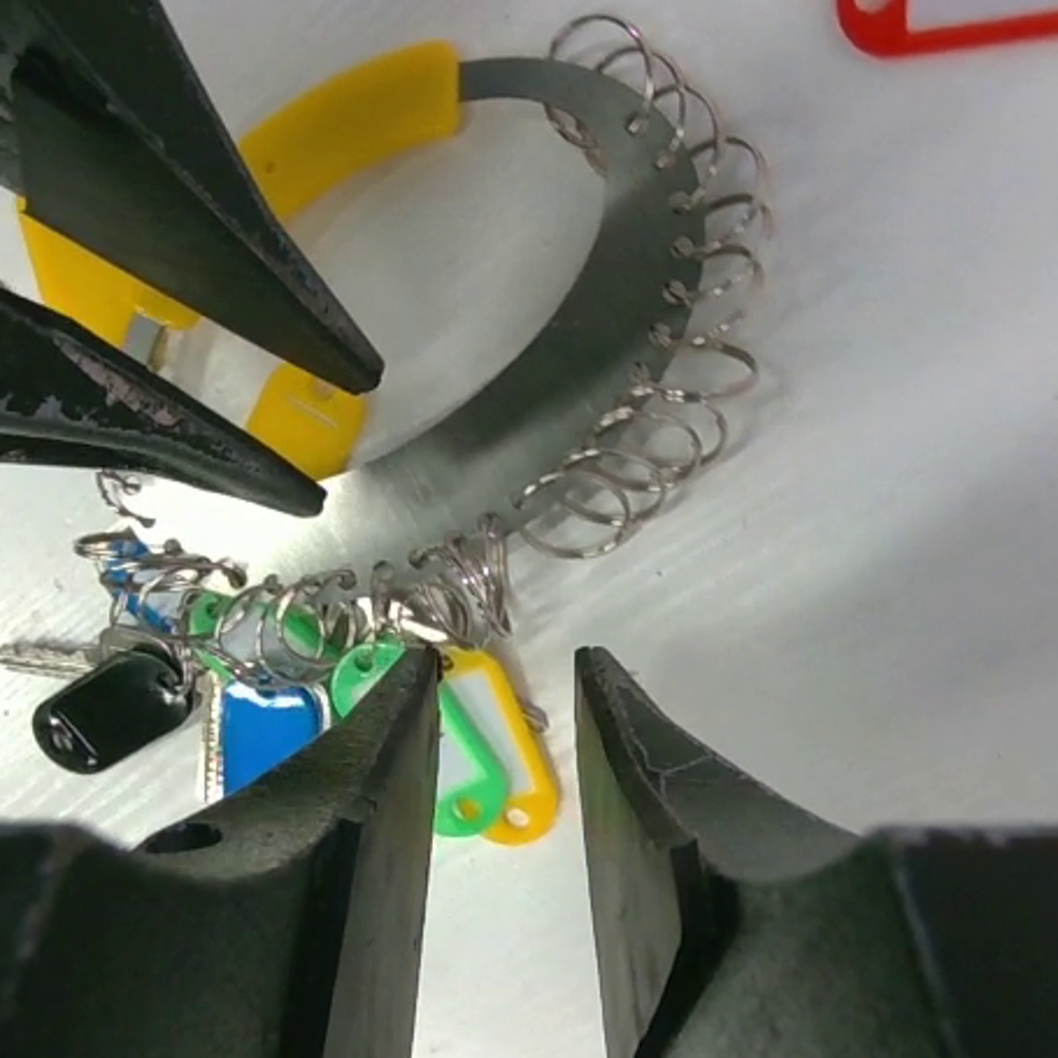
1. Suppose the camera faces due south. Is the black-tagged key at (133, 698) on the east or west side of the red tag at (954, 33)?
east
2. To put the red tag at (954, 33) on the opposite side of the black-tagged key at (133, 698) in the camera's view, should it be moved right or left?
left
3. If the robot must leave behind whichever item appears nearer the top of the photo, which of the red tag at (954, 33) or the black-tagged key at (133, 698) does it take?
the black-tagged key
